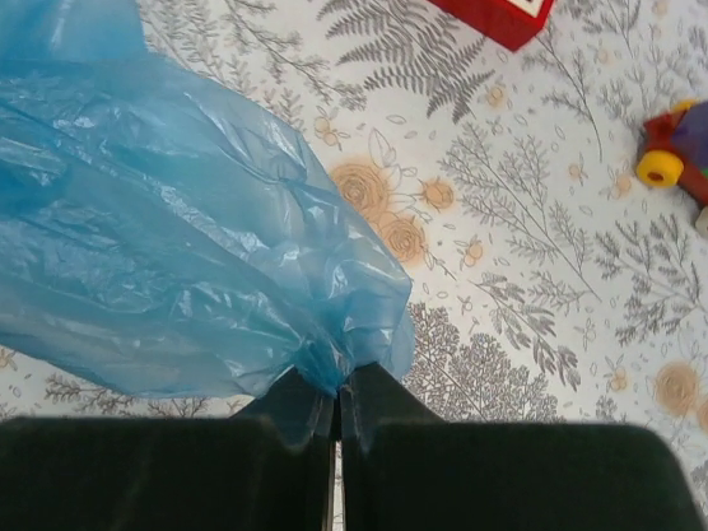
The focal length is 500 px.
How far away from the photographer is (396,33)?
0.326 m

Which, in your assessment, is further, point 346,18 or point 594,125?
point 594,125

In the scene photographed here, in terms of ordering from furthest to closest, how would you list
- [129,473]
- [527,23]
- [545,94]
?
[545,94] → [527,23] → [129,473]

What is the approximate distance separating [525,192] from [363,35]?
0.494 ft

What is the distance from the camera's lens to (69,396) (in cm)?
27.0

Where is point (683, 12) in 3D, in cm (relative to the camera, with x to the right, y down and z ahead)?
(25.3, -19.5, 38.6)

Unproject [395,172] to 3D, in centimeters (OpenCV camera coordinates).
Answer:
(2.6, -6.0, 32.2)

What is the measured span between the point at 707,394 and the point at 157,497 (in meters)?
0.455

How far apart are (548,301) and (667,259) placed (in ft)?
0.354

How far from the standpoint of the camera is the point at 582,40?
362 mm

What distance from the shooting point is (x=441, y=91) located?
33.3 cm

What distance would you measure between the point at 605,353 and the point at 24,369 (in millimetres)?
370

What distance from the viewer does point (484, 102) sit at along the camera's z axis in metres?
0.340

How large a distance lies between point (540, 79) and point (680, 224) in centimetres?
15.5

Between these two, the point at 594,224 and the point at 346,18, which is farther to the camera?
the point at 594,224

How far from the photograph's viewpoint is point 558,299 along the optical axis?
0.349 metres

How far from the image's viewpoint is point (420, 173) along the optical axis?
327mm

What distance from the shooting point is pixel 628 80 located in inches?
14.62

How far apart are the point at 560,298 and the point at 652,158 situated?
118 millimetres

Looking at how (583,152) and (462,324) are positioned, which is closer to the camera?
(462,324)

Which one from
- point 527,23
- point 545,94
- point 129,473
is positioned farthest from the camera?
point 545,94

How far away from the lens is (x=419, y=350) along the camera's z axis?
12.70 inches

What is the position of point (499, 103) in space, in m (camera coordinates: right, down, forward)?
(0.100, -0.111, 0.343)
